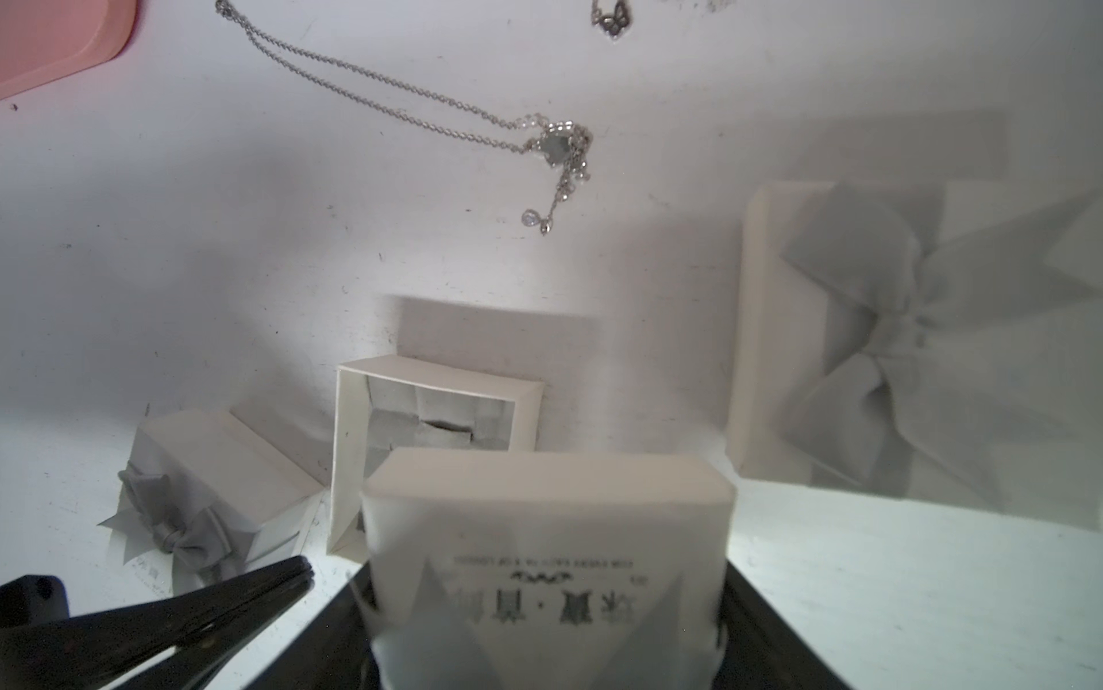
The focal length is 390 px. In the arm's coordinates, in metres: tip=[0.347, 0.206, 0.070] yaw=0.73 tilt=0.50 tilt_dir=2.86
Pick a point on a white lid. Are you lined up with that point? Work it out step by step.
White lid: pixel (547, 496)
Spot straight below the gripper: (550, 562)
Gap right in the picture: about 0.005 m
Gap up in the picture: about 0.024 m
Picture right, in the arm's axes = (cos(yaw), sin(yaw)) = (cos(0.73), sin(0.73)) = (0.745, 0.667)
Picture up, in the arm's axes = (-sin(yaw), cos(yaw)) = (-0.667, 0.745)
Move = gap right * picture right + gap up * picture up = 0.005 * (0.745, 0.667) + 0.024 * (-0.667, 0.745) = (-0.012, 0.021) m
Goal = tip + move = (0.347, 0.206) + (-0.012, 0.021) = (0.335, 0.227) m
Distance to move = sqrt((-0.012)^2 + 0.021^2) = 0.024 m
Lined up (within 0.02 m)? 0.024 >= 0.02, so no
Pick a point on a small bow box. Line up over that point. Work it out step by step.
Small bow box: pixel (203, 477)
Spot straight below the gripper: (550, 562)
Gap right in the picture: about -0.157 m
Gap up in the picture: about -0.006 m, after correcting for the viewing angle (in raw pixels, the point is above the landing spot)
Picture right, in the arm's axes = (cos(yaw), sin(yaw)) = (cos(0.73), sin(0.73)) = (0.745, 0.667)
Picture up, in the arm's axes = (-sin(yaw), cos(yaw)) = (-0.667, 0.745)
Move = gap right * picture right + gap up * picture up = -0.157 * (0.745, 0.667) + (-0.006) * (-0.667, 0.745) = (-0.113, -0.109) m
Goal = tip + move = (0.347, 0.206) + (-0.113, -0.109) = (0.234, 0.097) m
Distance to move = sqrt((-0.113)^2 + (-0.109)^2) = 0.157 m
Lined up to begin with (within 0.02 m)? 0.157 >= 0.02, so no
